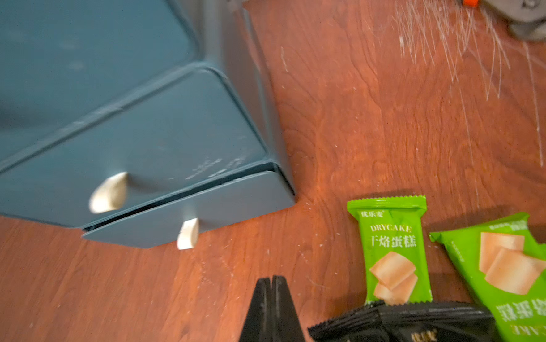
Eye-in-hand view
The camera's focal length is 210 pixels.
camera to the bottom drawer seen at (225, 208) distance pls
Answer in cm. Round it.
18 centimetres.

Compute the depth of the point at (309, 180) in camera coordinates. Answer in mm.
205 millimetres.

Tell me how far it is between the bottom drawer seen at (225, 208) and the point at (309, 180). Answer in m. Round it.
0.08 metres.

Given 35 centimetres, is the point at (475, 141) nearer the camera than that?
Yes.

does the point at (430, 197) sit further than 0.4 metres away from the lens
No.

